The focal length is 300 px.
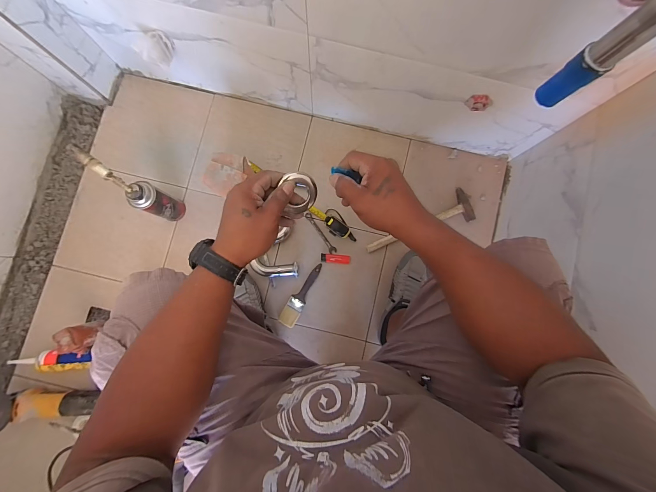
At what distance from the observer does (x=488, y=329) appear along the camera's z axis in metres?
0.32

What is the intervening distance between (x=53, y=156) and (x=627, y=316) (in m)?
1.38

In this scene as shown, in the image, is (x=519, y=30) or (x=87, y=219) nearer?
(x=519, y=30)

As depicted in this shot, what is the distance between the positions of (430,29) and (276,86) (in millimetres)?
416

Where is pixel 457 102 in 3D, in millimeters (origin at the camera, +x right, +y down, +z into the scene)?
(299, -330, 685)

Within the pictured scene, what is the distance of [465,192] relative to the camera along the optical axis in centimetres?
86.7

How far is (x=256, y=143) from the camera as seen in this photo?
863mm

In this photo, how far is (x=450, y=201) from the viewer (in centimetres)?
85.6

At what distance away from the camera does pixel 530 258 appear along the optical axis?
1.282 feet

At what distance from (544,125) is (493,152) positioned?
0.16 meters

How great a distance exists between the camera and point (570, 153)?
640 mm

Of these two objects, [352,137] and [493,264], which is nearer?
[493,264]

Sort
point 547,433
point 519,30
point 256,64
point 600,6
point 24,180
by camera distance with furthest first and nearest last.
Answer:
point 24,180 > point 256,64 > point 519,30 > point 600,6 > point 547,433

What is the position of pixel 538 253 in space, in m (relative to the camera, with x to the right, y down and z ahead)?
(0.278, 0.010, 0.391)

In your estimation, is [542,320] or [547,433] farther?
[542,320]

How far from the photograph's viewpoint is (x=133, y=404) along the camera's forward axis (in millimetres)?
291

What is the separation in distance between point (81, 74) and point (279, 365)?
90.6 centimetres

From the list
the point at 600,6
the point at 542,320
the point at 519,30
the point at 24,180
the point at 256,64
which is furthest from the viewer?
the point at 24,180

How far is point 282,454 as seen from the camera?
289 mm

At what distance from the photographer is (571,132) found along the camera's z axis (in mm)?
648

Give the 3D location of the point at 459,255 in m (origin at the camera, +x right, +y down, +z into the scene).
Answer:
(0.146, 0.010, 0.329)

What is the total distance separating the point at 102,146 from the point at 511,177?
3.935ft

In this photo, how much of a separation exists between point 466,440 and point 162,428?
0.30 meters
